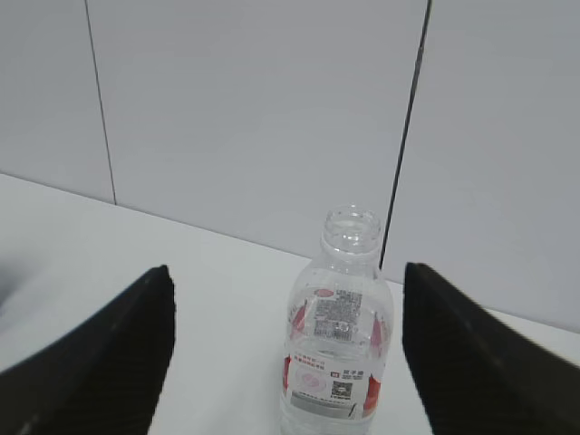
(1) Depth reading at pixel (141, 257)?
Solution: 565mm
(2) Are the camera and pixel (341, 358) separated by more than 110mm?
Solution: yes
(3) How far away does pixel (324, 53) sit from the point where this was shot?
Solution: 451mm
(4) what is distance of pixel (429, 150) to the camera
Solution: 456mm
